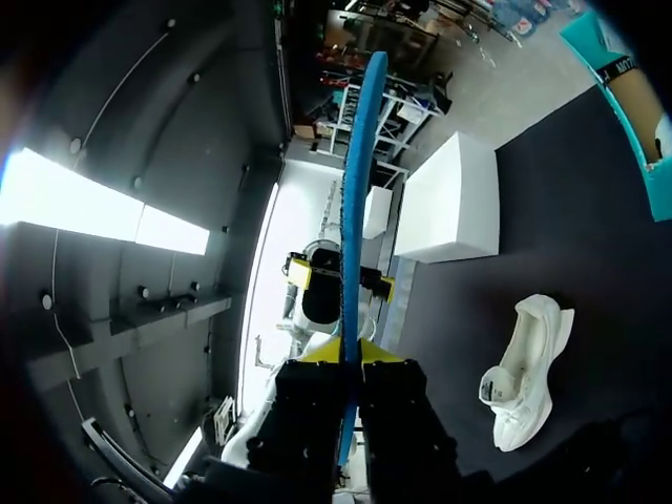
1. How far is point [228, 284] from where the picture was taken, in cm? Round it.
Around 443 centimetres.
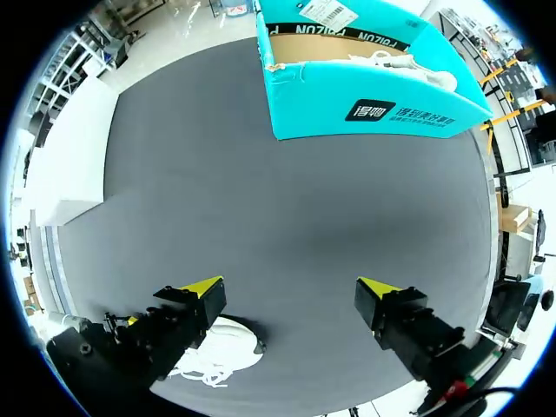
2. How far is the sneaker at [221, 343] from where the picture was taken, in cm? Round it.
Around 21 centimetres.
